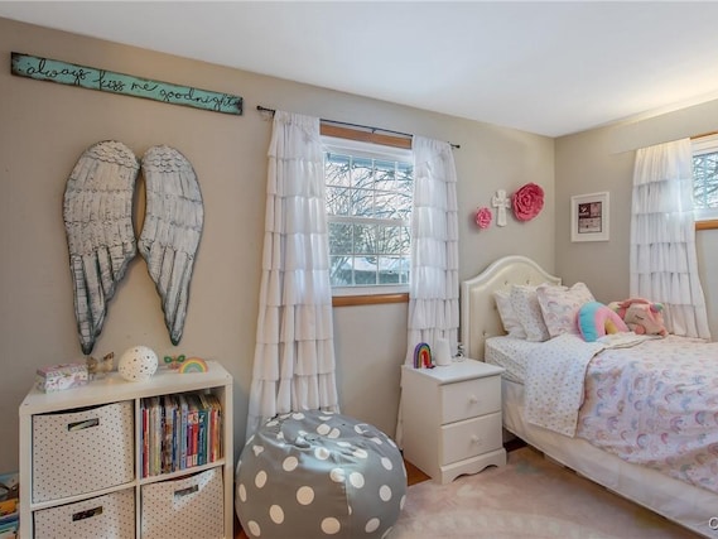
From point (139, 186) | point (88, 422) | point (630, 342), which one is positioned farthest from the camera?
point (630, 342)

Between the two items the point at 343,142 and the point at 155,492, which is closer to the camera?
the point at 155,492

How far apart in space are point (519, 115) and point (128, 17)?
2464 millimetres

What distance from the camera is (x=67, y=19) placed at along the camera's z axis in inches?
66.0

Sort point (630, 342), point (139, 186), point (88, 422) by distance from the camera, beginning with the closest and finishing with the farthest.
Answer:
point (88, 422)
point (139, 186)
point (630, 342)

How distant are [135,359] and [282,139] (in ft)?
4.39

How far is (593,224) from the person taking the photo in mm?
3156

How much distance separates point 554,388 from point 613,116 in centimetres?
206

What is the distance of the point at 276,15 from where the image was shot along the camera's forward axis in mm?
1654

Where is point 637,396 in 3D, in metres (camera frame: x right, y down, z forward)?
(1.34, 0.61, 1.87)

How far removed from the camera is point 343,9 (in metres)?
1.61

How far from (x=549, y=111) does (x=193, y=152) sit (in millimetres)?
2393

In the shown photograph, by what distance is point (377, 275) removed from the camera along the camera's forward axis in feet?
8.61

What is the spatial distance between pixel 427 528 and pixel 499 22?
2.33 m

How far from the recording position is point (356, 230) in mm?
2547

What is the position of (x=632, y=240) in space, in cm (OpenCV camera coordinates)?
(201, -21, 286)

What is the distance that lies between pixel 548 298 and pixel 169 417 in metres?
2.32

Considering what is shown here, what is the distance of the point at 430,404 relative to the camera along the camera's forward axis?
2.27m

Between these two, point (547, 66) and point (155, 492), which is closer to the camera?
point (155, 492)

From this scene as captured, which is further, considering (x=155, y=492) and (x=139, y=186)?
(x=139, y=186)

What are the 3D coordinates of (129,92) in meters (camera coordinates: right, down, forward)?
(-1.11, -0.85, 1.86)

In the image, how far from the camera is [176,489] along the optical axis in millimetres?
1643

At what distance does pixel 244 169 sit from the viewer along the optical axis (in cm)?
213
